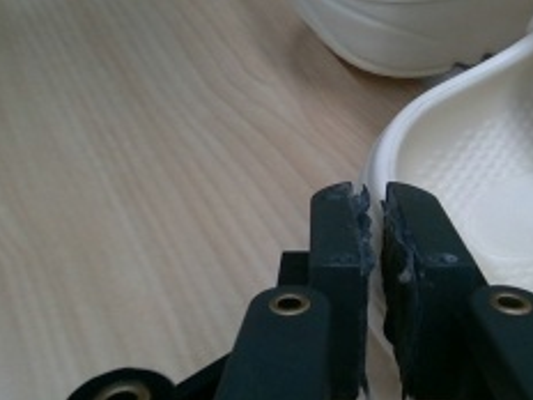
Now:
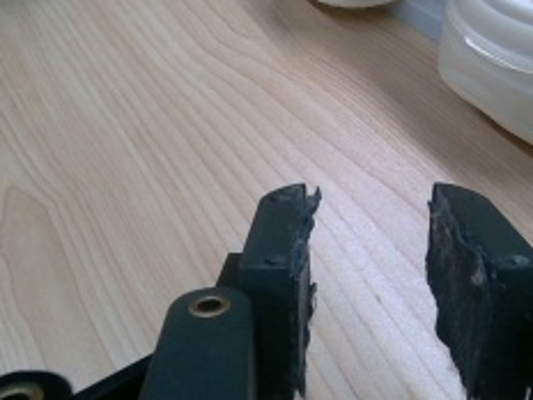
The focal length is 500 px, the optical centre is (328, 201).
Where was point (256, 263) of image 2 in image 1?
on the gripper
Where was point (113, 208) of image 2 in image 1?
[88, 277]
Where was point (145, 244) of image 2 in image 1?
[125, 333]
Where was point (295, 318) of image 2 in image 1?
on the gripper
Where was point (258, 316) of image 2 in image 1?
on the gripper
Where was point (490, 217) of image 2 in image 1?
on the gripper
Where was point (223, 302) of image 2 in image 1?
on the gripper
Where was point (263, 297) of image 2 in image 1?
on the gripper
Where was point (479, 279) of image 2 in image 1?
on the gripper
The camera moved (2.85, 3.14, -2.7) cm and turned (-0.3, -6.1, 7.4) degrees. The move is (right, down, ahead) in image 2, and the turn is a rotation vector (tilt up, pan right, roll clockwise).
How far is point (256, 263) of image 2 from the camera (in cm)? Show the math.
Match in image 1: it moves with the camera, so can't triangulate
Estimated depth ~ 7.7 cm
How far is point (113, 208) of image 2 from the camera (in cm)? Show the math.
Match in image 1: (88, 277)
Lens distortion: small
With the camera's turn undone = (88, 277) rotated by (0.3, 6.1, -7.4) degrees = (161, 297)
Parallax in y = 297 - 208 = 89 px
Pixels from centre = 297 - 201 = 96 px
Depth = (focal length * move down - pixels from centre * move ahead) / parallax = (500 * 3.14 - 96 * (-2.7)) / 89 = (1570 - (-259.2)) / 89 = 1829.2 / 89 = 20.6 cm
